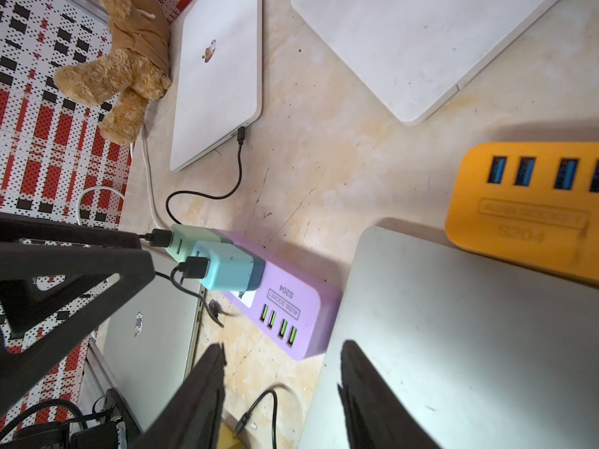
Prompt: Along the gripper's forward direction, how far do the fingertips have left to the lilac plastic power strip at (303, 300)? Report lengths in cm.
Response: ~7.3 cm

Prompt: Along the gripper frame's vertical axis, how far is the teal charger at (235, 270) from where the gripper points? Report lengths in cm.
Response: Down: 2.7 cm

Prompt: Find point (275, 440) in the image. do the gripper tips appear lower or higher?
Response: Higher

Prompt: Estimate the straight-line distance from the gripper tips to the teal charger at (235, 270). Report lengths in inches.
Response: ~3.9 in

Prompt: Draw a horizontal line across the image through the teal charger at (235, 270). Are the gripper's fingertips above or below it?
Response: Below

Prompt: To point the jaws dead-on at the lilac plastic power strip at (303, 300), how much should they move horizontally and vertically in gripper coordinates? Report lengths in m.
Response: Right: 0.016 m, down: 0.038 m

